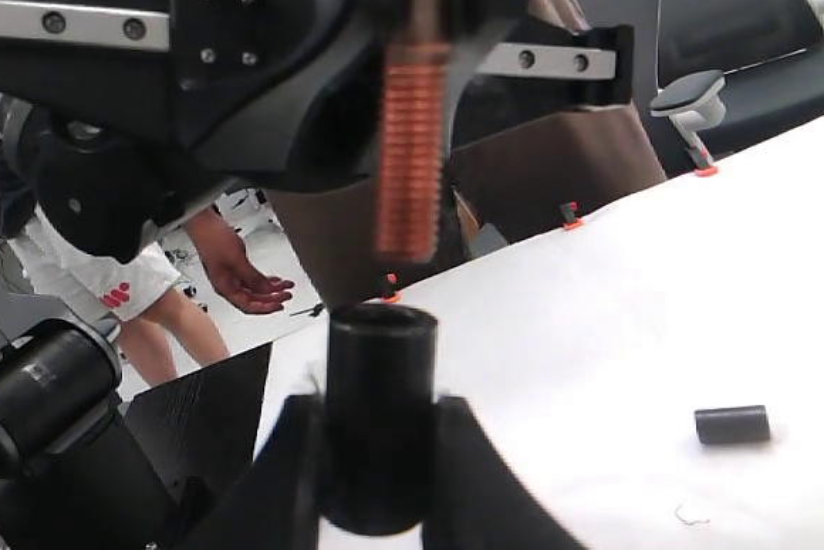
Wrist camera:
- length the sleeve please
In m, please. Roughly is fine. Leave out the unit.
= 0.04
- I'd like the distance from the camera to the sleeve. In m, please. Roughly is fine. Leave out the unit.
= 0.11
